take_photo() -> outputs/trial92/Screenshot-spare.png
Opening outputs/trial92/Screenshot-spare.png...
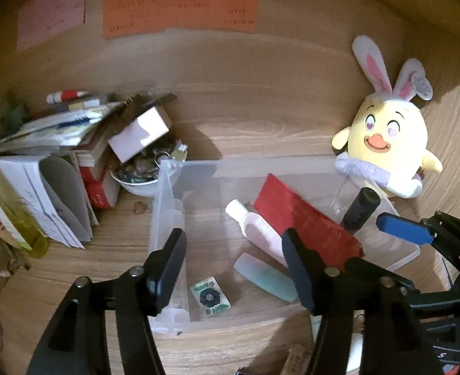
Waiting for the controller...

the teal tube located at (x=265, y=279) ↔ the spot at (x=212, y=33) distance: 29.7 cm.
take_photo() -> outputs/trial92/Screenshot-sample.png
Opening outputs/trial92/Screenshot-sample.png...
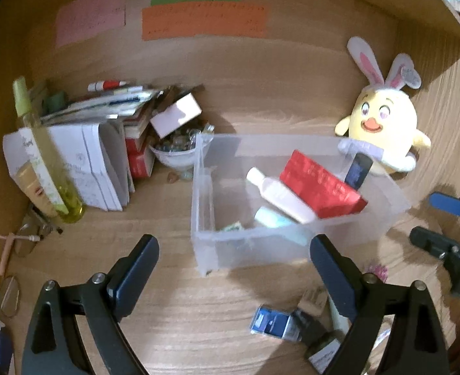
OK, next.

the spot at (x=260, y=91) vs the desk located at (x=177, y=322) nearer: The desk located at (x=177, y=322).
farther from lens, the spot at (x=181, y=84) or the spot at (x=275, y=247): The spot at (x=181, y=84).
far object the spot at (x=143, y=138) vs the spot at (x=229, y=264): The spot at (x=143, y=138).
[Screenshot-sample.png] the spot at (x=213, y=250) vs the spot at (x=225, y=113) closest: The spot at (x=213, y=250).
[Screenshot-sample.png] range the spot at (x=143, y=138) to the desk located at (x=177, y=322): 24.8 cm.
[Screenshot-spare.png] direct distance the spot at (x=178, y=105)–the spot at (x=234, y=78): 8.9 cm.
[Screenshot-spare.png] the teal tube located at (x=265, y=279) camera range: 17.9 cm.
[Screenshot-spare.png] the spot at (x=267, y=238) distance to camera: 21.6 cm.
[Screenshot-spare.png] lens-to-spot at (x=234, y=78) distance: 25.3 cm.
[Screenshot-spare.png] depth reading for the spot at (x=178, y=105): 26.5 cm.
